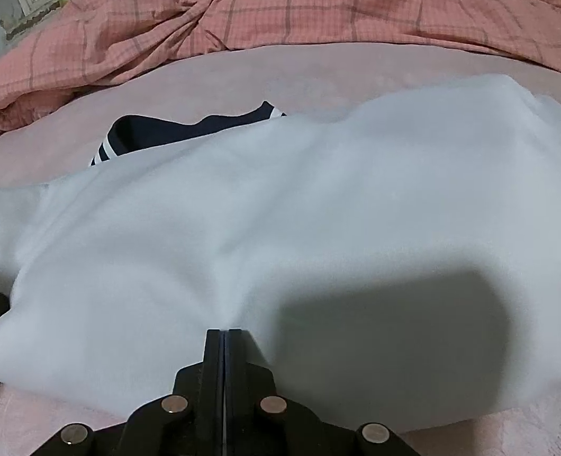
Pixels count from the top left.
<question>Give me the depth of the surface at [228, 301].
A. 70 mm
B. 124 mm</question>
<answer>B.</answer>
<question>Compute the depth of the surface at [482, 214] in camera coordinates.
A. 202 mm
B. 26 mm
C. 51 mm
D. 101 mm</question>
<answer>D.</answer>
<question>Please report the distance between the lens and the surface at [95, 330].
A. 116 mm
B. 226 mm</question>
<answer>A.</answer>
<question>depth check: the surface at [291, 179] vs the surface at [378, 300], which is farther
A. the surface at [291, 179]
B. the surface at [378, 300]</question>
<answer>A.</answer>
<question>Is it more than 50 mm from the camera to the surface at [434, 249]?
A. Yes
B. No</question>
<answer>A.</answer>
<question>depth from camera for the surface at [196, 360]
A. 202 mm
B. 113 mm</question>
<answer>B.</answer>
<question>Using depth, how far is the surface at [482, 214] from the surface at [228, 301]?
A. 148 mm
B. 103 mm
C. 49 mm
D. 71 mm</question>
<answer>B.</answer>
